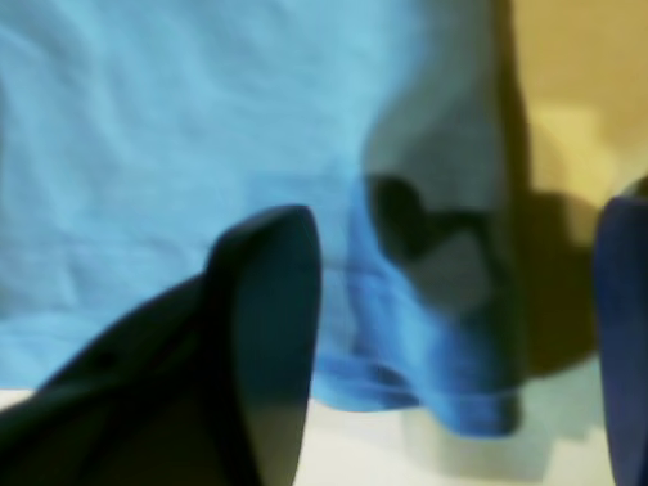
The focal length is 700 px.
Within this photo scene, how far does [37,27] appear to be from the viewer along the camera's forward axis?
6.52 inches

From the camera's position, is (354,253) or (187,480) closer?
(187,480)

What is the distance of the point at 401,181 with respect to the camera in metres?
0.136

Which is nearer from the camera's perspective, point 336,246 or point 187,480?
point 187,480

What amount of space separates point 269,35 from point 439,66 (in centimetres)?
3.4

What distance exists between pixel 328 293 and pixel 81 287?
0.071 meters

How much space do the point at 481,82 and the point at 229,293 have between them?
0.204 ft

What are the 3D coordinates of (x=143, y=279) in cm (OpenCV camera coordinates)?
(-4.1, 0.9, 17.8)

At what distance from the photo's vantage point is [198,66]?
150 millimetres

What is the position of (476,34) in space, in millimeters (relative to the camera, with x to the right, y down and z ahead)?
(27, -37, 121)

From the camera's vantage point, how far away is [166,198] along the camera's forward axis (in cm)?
16.6

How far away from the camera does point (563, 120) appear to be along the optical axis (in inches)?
4.71

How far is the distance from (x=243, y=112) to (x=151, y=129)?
0.024 m

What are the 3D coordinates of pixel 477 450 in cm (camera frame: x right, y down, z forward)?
(3.3, 4.5, 14.7)

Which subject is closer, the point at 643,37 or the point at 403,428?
the point at 643,37

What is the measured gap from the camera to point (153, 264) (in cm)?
17.5

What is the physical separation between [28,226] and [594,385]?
0.141 m

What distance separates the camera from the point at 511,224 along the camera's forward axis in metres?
0.130

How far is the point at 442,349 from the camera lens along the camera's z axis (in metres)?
0.138

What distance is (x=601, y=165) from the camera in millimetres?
119
